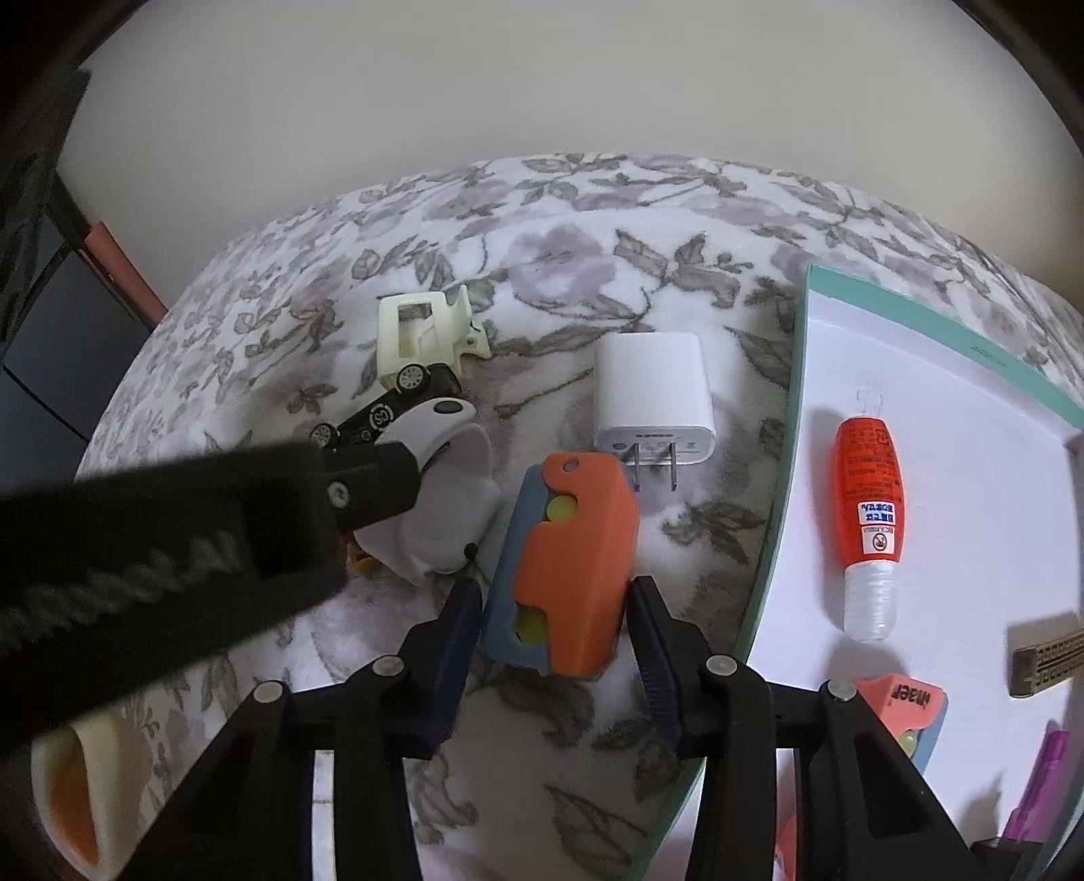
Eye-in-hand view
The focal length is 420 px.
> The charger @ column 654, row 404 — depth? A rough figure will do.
13 centimetres
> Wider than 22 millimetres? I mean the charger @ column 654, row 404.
yes
